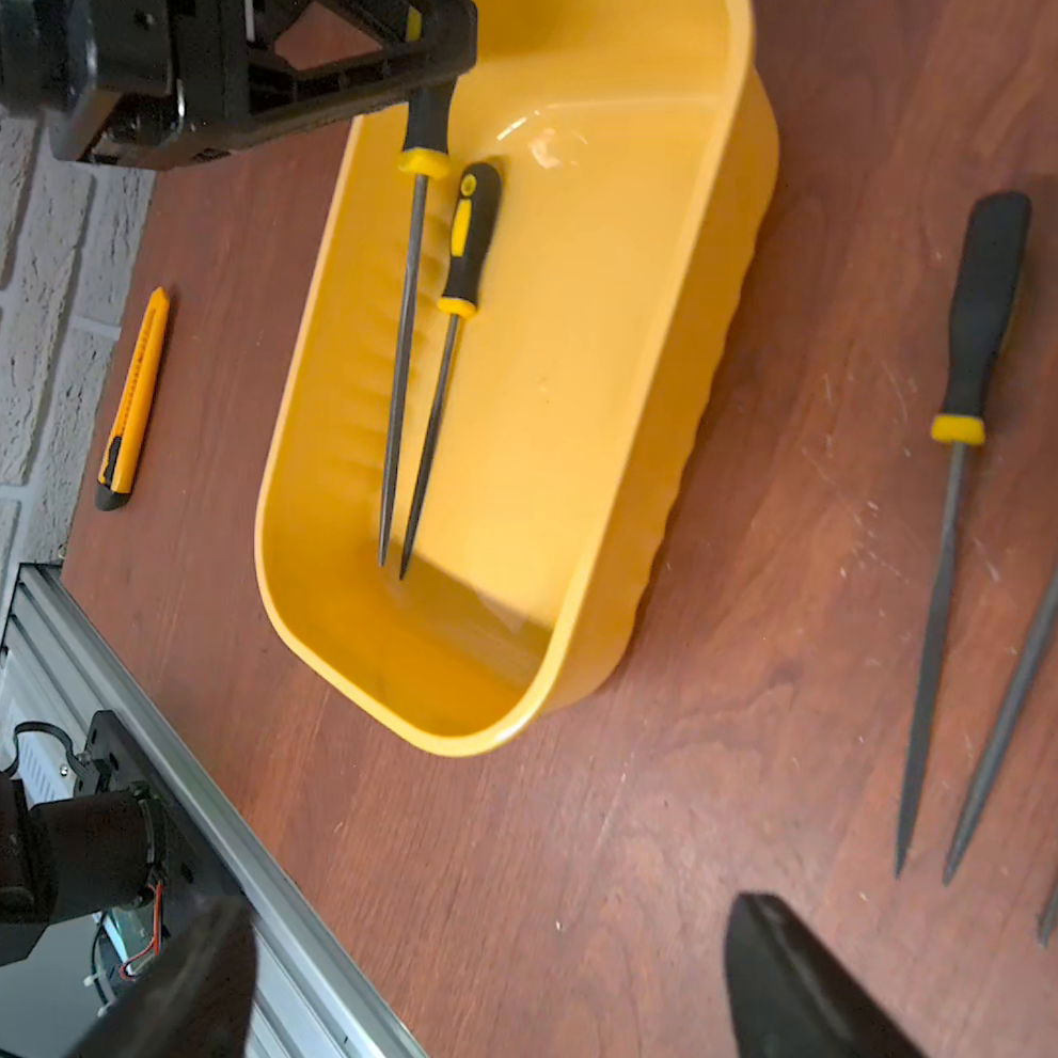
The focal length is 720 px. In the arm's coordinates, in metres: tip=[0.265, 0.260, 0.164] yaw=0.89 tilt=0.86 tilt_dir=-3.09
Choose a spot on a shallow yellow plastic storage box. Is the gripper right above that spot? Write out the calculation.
Shallow yellow plastic storage box: pixel (610, 98)
Going straight down, the gripper lands at: (500, 946)
Offset right in the picture ~ -0.062 m (measured parallel to the ground, though from here the point appears right of the landing spot)
Offset up in the picture ~ 0.233 m
Picture right, in the arm's axes = (cos(yaw), sin(yaw)) = (cos(0.89), sin(0.89)) = (0.629, 0.777)
Picture up, in the arm's axes = (-sin(yaw), cos(yaw)) = (-0.777, 0.629)
Move = offset right * picture right + offset up * picture up = -0.062 * (0.629, 0.777) + 0.233 * (-0.777, 0.629) = (-0.220, 0.098) m
New position = tip + move = (0.265, 0.260) + (-0.220, 0.098) = (0.045, 0.358) m
Length of the move = sqrt((-0.220)**2 + 0.098**2) = 0.241 m
Lined up (within 0.02 m)? 0.241 >= 0.02, so no
